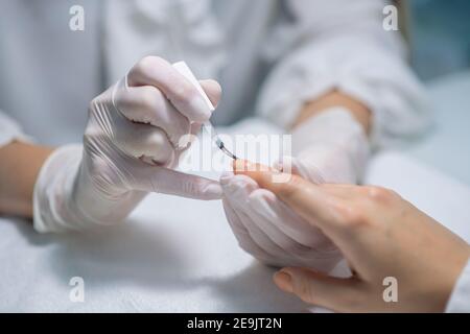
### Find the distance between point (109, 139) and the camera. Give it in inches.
19.4

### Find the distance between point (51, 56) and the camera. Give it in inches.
26.4

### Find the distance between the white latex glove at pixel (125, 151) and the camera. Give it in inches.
19.4

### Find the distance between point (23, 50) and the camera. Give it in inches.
26.2

